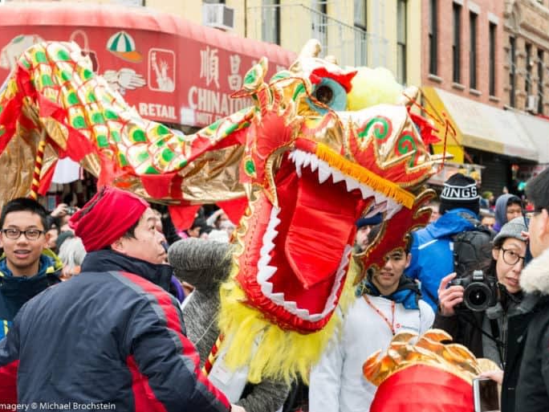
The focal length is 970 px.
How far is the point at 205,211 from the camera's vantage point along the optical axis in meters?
14.6

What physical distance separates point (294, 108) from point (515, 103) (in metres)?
24.2

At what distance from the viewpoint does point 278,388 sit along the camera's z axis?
4355 millimetres

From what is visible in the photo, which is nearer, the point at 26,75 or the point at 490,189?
the point at 26,75

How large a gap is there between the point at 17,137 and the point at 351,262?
10.4 feet

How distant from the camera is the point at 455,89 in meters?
23.4

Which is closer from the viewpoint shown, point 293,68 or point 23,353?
point 23,353

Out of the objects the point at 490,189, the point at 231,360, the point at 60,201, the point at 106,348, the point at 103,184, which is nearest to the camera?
the point at 106,348

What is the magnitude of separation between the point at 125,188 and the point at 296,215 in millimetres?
1796

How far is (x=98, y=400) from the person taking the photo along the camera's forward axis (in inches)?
122

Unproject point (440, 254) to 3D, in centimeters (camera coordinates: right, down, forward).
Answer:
(107, 31, 627)

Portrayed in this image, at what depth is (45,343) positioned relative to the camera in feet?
10.5

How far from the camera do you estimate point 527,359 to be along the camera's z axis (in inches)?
101

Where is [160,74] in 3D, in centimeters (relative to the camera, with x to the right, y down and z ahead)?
(-154, -177, 1310)

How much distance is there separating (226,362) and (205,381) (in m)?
1.04

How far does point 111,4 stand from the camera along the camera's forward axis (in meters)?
13.4

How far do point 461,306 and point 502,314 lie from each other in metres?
0.36

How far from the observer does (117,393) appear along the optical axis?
10.2ft

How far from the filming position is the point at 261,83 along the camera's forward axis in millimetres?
4293

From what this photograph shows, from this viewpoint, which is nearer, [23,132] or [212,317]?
[212,317]

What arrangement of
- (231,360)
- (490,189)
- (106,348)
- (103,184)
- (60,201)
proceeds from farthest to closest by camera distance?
(490,189) → (60,201) → (103,184) → (231,360) → (106,348)

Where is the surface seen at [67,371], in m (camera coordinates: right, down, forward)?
(-0.67, 0.53, 3.13)

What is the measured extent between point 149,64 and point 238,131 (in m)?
7.96
